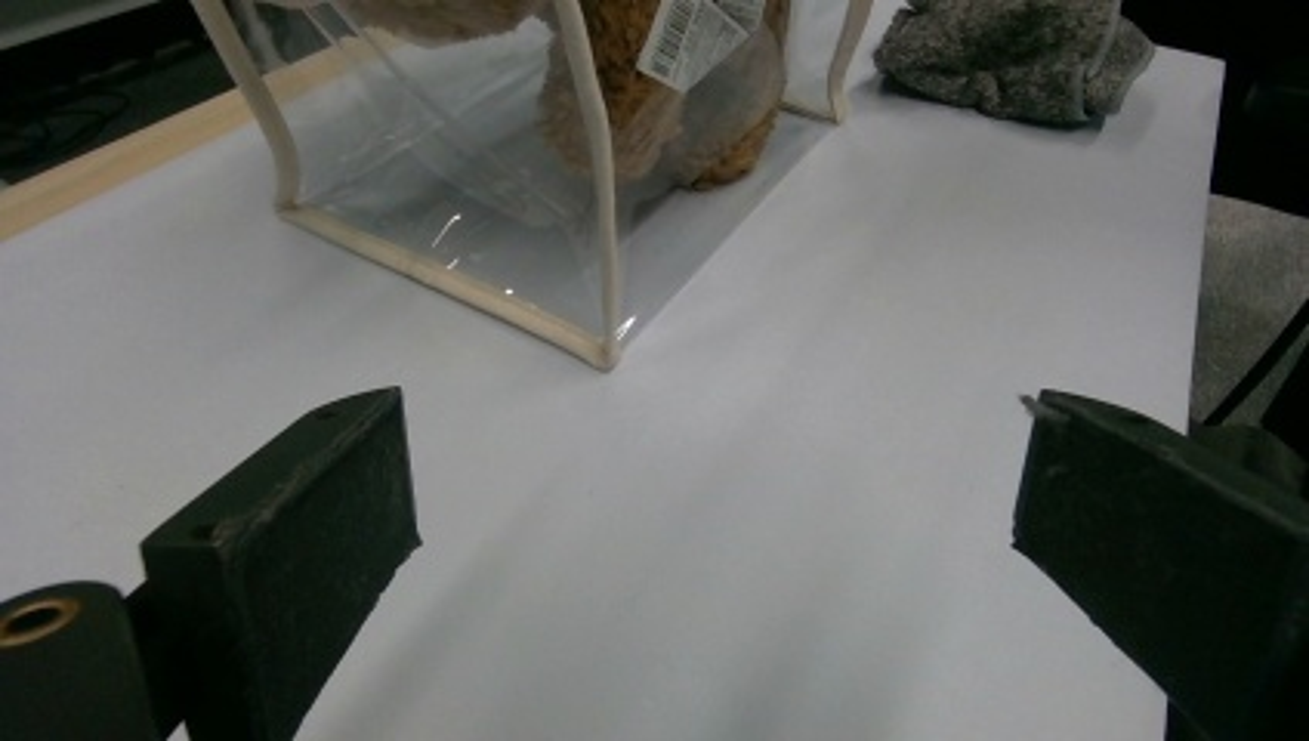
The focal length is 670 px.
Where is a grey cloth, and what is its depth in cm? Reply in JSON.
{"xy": [1007, 50], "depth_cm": 40.2}
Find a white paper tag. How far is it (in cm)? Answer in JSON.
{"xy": [690, 35], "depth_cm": 26.7}
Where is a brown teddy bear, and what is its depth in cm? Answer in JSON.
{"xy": [618, 94], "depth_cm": 27.1}
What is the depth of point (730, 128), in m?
0.34
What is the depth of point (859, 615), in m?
0.20
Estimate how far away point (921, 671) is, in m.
0.19
